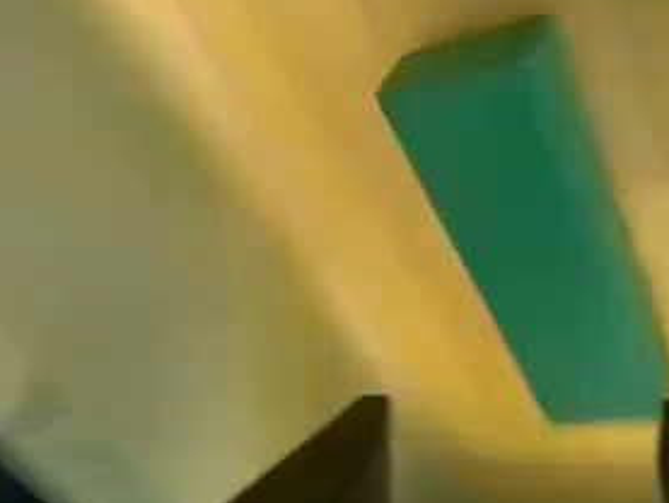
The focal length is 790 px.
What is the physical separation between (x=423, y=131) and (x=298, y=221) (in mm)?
47

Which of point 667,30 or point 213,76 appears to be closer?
point 667,30

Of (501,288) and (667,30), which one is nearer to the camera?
(667,30)

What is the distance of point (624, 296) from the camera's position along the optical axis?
0.124 m

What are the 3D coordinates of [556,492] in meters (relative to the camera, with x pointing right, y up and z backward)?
(0.052, -0.057, -0.176)

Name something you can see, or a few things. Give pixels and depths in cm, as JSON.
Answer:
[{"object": "green block", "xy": [532, 223], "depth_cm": 12.0}]

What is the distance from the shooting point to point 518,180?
0.116 m

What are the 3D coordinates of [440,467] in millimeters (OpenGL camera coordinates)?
(26, -52, -184)

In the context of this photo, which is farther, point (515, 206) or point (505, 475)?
point (505, 475)

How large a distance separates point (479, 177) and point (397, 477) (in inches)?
3.44

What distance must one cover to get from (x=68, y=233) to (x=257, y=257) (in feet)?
0.117

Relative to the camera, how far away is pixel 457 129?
0.379ft

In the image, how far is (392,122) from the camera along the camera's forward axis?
120mm

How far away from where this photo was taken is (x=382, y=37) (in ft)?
0.408

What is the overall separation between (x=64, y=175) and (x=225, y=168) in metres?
0.030

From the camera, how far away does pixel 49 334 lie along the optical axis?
0.440 feet

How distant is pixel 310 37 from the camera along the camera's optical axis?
13.0 cm

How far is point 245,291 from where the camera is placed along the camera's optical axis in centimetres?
15.6
